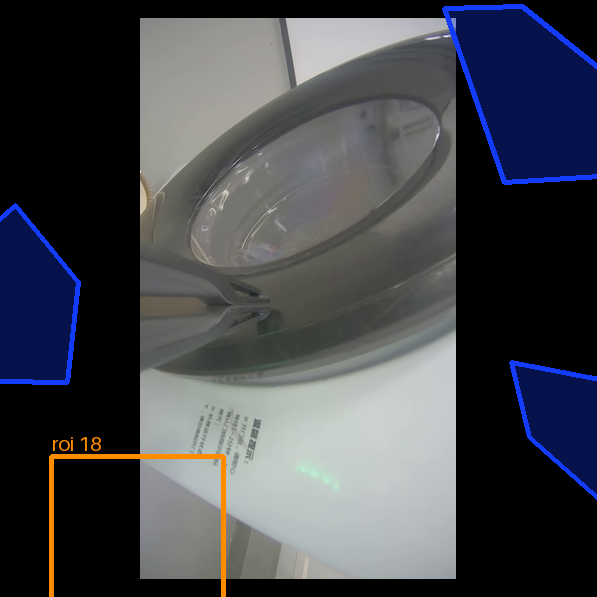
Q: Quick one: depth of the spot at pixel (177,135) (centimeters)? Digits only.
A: 62.4
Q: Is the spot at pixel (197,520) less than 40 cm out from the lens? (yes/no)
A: no
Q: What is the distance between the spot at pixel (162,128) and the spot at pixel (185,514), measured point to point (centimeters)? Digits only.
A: 111.3
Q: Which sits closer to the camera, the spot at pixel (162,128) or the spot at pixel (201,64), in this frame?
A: spot at pixel (162,128)
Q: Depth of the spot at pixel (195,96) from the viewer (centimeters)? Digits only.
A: 68.7
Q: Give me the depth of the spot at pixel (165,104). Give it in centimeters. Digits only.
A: 58.8
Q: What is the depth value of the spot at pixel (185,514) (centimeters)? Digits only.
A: 58.2
